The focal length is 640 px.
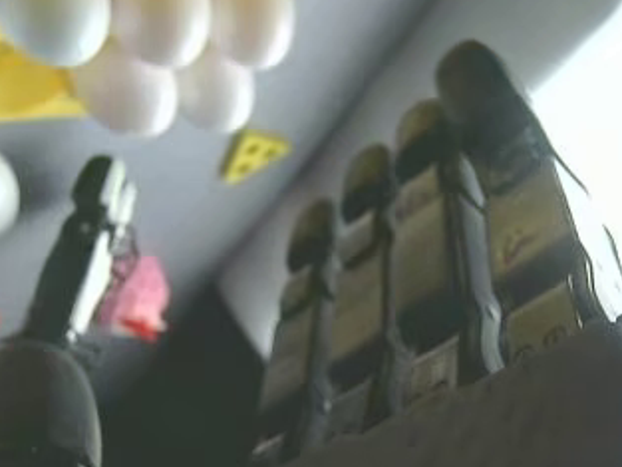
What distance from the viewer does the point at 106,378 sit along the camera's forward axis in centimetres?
70.3

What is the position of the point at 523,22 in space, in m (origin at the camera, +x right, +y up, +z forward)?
(0.117, 0.115, 0.371)

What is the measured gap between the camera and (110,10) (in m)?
0.232

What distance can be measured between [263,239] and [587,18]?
0.312m

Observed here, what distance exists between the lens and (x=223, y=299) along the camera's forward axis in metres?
0.635

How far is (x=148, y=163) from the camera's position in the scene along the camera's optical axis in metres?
0.389

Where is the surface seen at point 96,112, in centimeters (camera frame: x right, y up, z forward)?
(-8.6, 4.8, 26.5)

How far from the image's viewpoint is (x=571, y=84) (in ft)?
1.177

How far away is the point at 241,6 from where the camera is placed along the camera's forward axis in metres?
0.257

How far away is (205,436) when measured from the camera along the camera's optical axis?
0.736 metres

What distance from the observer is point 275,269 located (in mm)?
565

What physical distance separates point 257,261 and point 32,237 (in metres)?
0.227

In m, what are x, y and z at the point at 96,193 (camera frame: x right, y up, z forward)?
(-0.104, 0.019, 0.315)

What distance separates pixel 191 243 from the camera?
529 millimetres
